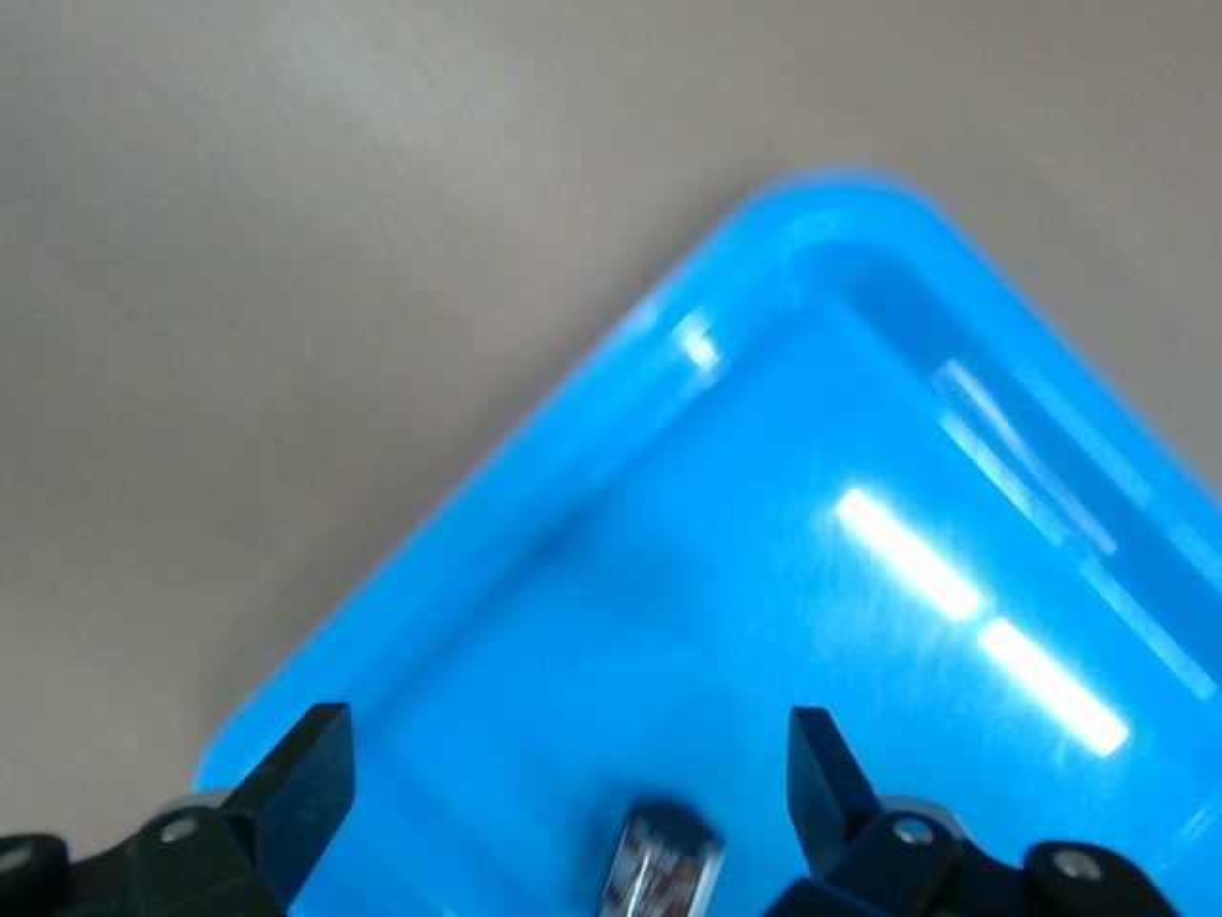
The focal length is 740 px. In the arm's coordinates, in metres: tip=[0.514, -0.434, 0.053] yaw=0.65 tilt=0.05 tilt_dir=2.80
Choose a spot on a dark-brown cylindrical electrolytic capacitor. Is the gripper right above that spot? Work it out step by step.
Dark-brown cylindrical electrolytic capacitor: at (669, 858)
Where the gripper would land: (588, 667)
Offset right in the picture ≈ 0.022 m
Offset up in the picture ≈ -0.043 m
Picture right, in the arm's axes = (cos(yaw), sin(yaw)) = (cos(0.65), sin(0.65)) = (0.796, 0.605)
Picture up, in the arm's axes = (-sin(yaw), cos(yaw)) = (-0.605, 0.796)
Move = offset right · picture right + offset up · picture up = 0.022 · (0.796, 0.605) + (-0.043) · (-0.605, 0.796) = (0.044, -0.021) m
Target = tip + move = (0.514, -0.434) + (0.044, -0.021) = (0.558, -0.455) m
Distance to move = √(0.044² + (-0.021)²) = 0.049 m
Lined up (within 0.02 m)? 0.049 ≥ 0.02, so no
